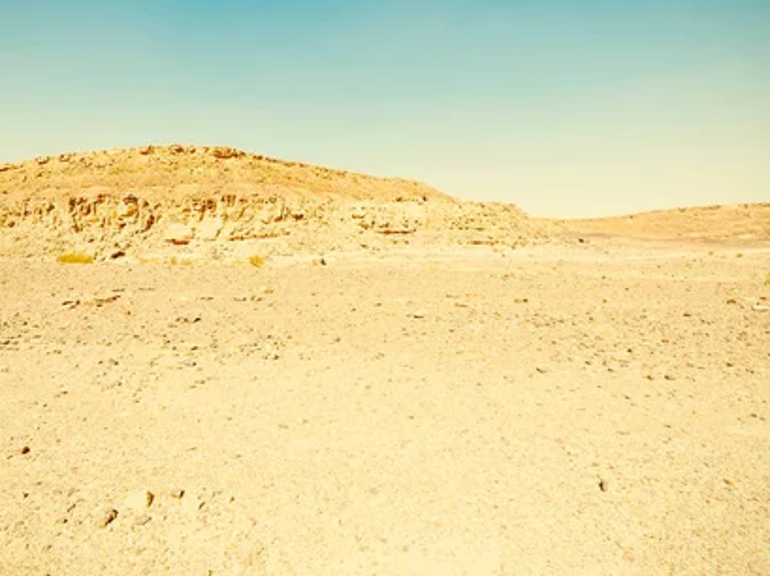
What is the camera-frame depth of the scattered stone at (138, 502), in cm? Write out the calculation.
Edges: (121, 501), (153, 501)
True size parallel to the image plane ≈ 23.9 cm
Size in the image = 153 - 121 = 32 px
Focal length ≈ 530 px
Distance = focal length * true size / size in the image = 530 * 23.9 / 32 = 395.8 cm
